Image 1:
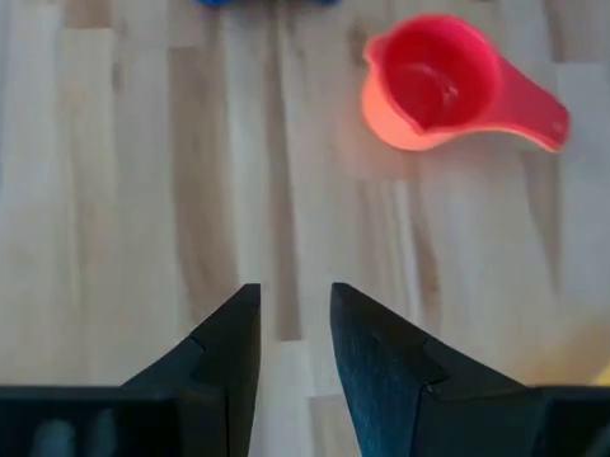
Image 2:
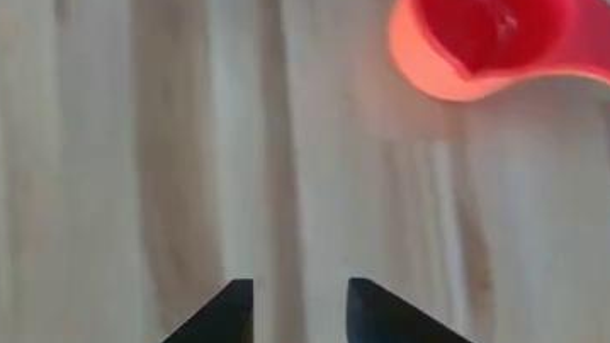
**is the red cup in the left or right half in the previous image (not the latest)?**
Right

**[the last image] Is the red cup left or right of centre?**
Right

